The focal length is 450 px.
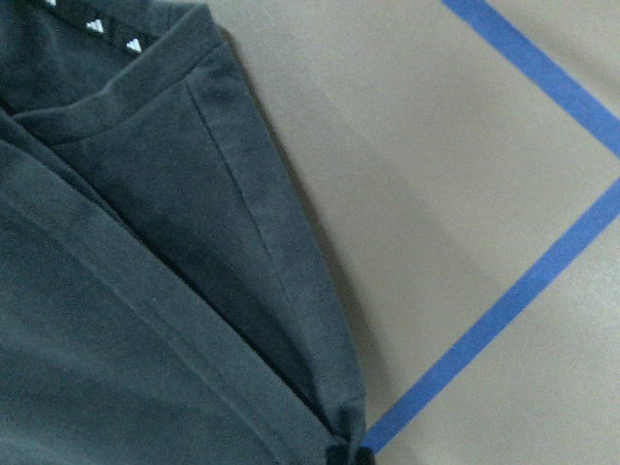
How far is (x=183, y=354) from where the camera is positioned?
0.179 metres

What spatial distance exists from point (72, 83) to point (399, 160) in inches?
5.39

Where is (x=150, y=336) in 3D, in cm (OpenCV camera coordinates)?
(-6.4, 4.2, 18.0)

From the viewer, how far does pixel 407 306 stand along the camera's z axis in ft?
0.597

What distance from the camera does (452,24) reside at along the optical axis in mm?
166

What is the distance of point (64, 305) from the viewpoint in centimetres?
18.1

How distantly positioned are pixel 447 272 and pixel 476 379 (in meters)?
0.046

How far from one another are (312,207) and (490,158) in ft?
0.233

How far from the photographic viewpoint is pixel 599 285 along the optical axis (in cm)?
17.3

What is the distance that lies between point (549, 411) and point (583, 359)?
0.025 meters

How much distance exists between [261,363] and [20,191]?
11.7cm

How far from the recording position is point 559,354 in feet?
0.586

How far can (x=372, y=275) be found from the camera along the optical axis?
0.182m

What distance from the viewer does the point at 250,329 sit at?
179 mm

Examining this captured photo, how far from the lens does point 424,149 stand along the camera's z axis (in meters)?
0.173

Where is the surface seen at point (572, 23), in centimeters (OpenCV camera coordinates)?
(9.5, -7.5, 16.2)

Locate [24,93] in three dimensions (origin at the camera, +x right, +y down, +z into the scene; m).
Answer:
(-0.118, -0.057, 0.184)

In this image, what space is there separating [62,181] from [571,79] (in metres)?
0.198
